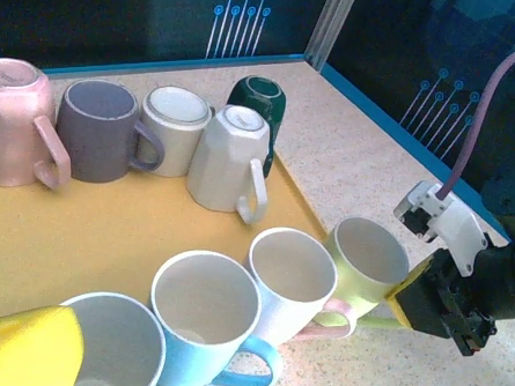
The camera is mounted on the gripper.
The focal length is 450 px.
### Does the distance from the fingertips to the pink mug at (13, 148), in a straight line, come to more than 19 centimetres?
Yes

### To withdraw sideways from the yellow tray at (31, 246), should the gripper move to the left or to the right?
Right

### Which way, left or right, should the yellow tray at (31, 246) be dragged across the image to reach the green mug at (370, 258)?
Right

### Image-space vertical direction of the green mug at (370, 258) relative to the pink mug at (13, 148): up or down?
Down

### Vertically in the frame, which direction is the pink mug at (13, 148) from the yellow tray at (31, 246): down or up?
Up

